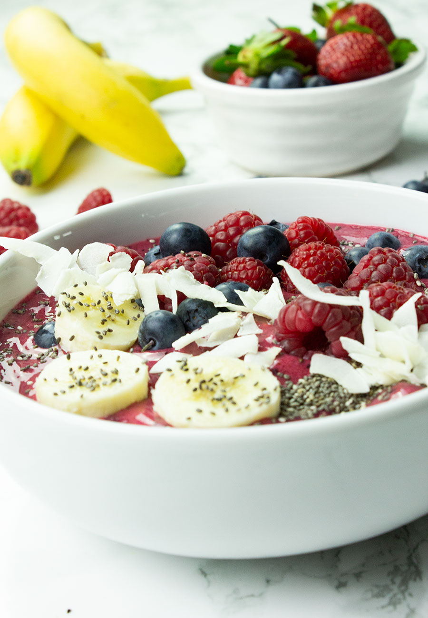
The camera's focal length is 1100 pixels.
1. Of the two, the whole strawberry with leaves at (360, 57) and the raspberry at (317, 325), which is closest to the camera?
the raspberry
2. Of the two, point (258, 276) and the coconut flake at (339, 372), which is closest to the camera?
the coconut flake at (339, 372)
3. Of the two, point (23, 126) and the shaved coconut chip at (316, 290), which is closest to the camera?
the shaved coconut chip at (316, 290)
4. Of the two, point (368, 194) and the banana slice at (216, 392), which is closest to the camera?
the banana slice at (216, 392)
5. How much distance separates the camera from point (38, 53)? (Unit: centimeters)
54.0 centimetres
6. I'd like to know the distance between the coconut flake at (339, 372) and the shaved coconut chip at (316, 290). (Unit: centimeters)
2.3 centimetres
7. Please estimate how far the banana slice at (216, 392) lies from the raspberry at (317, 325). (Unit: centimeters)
3.5 centimetres
